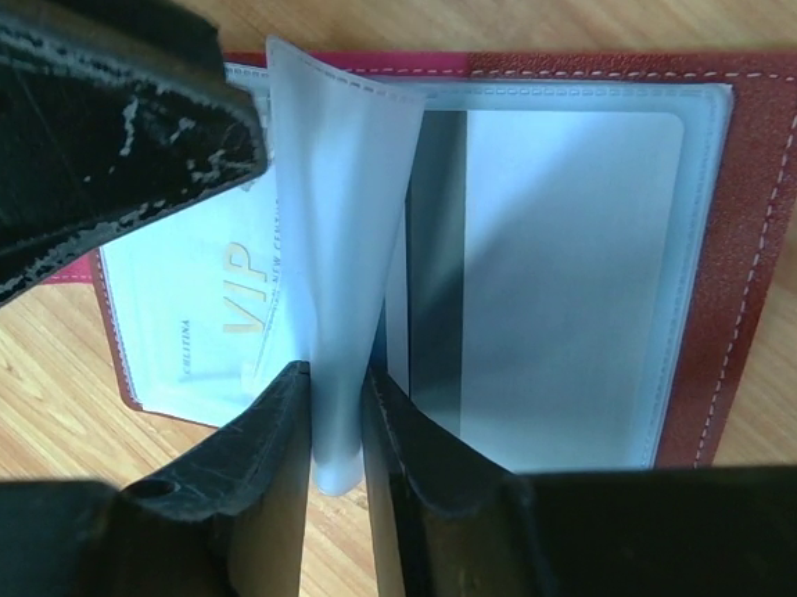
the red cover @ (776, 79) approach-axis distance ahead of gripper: 1 centimetre
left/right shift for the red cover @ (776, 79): right 8 centimetres
